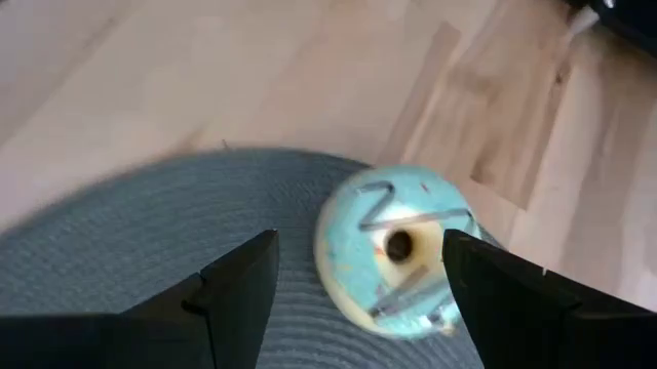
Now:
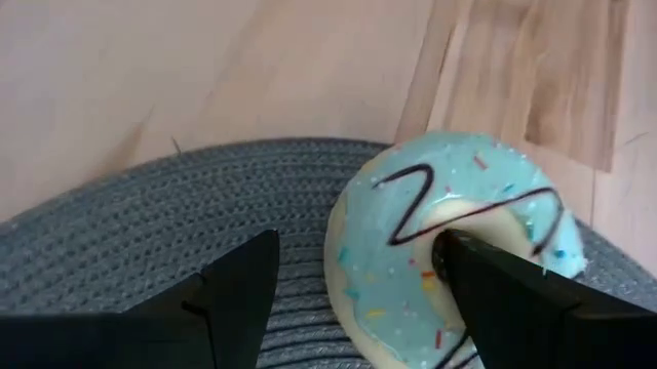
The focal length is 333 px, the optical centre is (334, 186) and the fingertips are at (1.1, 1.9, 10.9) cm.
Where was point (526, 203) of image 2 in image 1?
[447, 216]
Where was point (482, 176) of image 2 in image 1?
[424, 196]
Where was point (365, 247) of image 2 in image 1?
[344, 229]
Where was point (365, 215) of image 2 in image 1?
[346, 209]
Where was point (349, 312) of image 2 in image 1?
[327, 265]
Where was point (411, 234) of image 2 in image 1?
[373, 224]
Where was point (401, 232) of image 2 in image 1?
[367, 222]
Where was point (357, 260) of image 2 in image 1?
[338, 237]
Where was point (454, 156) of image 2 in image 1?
[409, 181]
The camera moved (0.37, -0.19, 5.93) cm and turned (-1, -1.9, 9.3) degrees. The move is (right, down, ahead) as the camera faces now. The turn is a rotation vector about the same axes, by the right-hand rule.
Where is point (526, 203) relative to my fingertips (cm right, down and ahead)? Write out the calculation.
Same point in image 1: (447, 216)
Lens distortion: small
With the camera's turn undone = (447, 216) rotated by (1, 1.9, -9.3) degrees = (462, 191)
Parallax in x = 462 - 526 = -64 px
Pixels from centre = 462 - 334 = 128 px
Depth = (focal length · move right - pixels from centre · move ahead) / parallax = (333 · 0.37 - 128 · 5.93) / (-64) = (123.21 - 759.04) / (-64) = -635.83 / (-64) = 9.9 cm
Right of the camera = (x - centre x) · depth / focal length = (526 - 334) · 9.9 / 333 = 5.7 cm
Down from the camera = (y - centre y) · depth / focal length = (203 - 186) · 9.9 / 333 = 0.5 cm
Offset = (right, down, depth) - fingertips = (5.7, 0.5, 9.9) - (1.1, 1.9, 10.9) = (4.6, -1.4, -1.0) cm
Between the fingers? maybe
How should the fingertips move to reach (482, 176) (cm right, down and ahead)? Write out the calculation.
Same point in image 1: (424, 196)
Lens distortion: small
With the camera's turn undone = (424, 196) rotated by (1, 1.9, -9.3) degrees = (436, 175)
Parallax in x = 436 - 482 = -46 px
Pixels from centre = 436 - 334 = 102 px
Depth = (focal length · move right - pixels from centre · move ahead) / parallax = (333 · 0.37 - 102 · 5.93) / (-46) = (123.21 - 604.86) / (-46) = -481.65 / (-46) = 10.5 cm
Right of the camera = (x - centre x) · depth / focal length = (482 - 334) · 10.5 / 333 = 4.7 cm
Down from the camera = (y - centre y) · depth / focal length = (176 - 186) · 10.5 / 333 = -0.3 cm
Offset = (right, down, depth) - fingertips = (4.7, -0.3, 10.5) - (1.1, 1.9, 10.9) = (3.6, -2.2, -0.4) cm
Between the fingers? no
